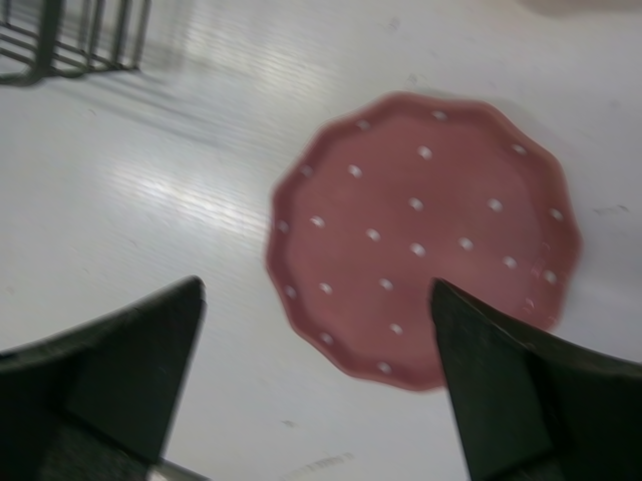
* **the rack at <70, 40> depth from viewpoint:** 28.0 centimeters
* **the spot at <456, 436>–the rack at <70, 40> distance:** 41.1 centimeters
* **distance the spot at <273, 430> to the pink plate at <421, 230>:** 21.2 centimeters
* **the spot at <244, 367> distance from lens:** 32.2 centimeters
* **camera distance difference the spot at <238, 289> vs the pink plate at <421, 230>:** 4.3 centimeters
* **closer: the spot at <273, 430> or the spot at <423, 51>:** The spot at <423, 51>
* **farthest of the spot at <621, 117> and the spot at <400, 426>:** The spot at <400, 426>
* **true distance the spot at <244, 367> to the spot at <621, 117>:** 31.6 centimeters
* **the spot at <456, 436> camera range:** 30.4 centimeters
